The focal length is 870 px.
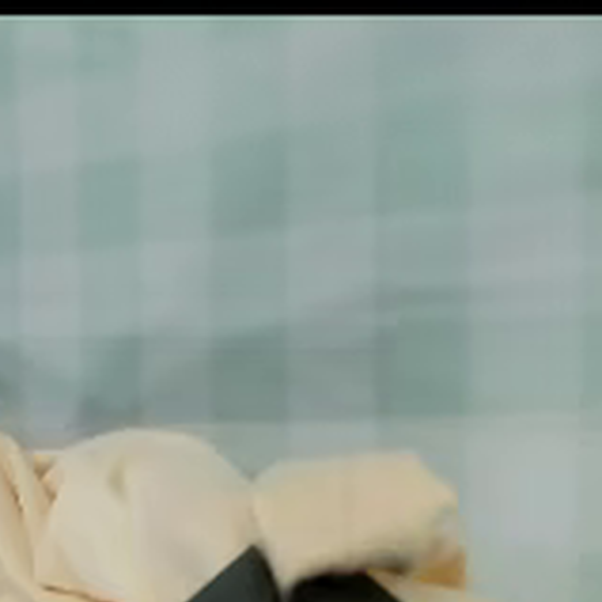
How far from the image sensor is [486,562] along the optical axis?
304mm

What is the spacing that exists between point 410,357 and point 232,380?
0.265ft

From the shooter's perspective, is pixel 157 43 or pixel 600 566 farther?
pixel 157 43

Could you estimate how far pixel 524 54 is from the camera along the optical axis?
0.312 metres

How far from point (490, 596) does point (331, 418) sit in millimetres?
89

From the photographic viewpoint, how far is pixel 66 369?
417mm

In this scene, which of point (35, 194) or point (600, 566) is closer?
point (600, 566)

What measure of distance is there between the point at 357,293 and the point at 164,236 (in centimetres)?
10.0

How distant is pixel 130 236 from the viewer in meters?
0.397

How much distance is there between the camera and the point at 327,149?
1.142 ft

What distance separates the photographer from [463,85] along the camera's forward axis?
322 millimetres

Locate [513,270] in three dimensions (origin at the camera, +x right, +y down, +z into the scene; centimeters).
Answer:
(7.4, -1.0, 30.8)

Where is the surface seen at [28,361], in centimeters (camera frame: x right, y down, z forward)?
(-13.7, 3.0, 43.1)

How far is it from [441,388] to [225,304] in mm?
102

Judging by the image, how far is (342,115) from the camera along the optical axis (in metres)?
0.346

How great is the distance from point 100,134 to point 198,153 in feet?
0.196

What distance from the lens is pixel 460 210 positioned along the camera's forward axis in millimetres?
319

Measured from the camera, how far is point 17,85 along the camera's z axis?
44.1 cm

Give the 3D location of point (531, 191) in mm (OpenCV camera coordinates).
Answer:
(80, -38, 307)

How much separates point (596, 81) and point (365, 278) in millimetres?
104

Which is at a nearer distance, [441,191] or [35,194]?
[441,191]
